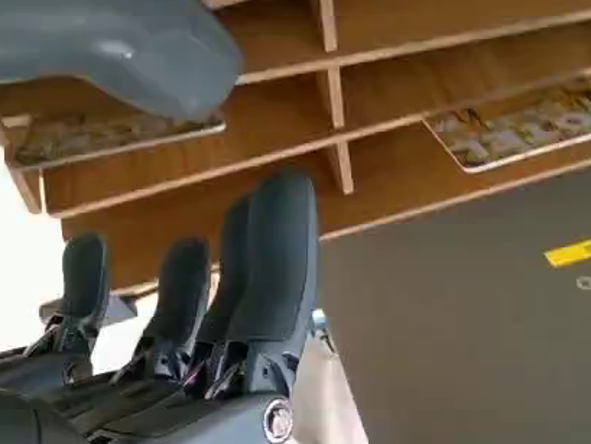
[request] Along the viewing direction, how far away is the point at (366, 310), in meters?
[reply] Close to 0.403 m.
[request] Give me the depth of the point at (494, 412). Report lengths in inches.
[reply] The point at (494, 412) sits about 13.6 in away.
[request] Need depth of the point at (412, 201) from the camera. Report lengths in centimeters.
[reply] About 23.0 cm from the camera.
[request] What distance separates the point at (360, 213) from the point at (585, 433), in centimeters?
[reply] Approximately 19.9 cm.
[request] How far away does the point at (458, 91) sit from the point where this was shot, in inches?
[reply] The depth is 8.6 in.
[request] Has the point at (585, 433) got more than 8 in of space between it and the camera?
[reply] Yes.
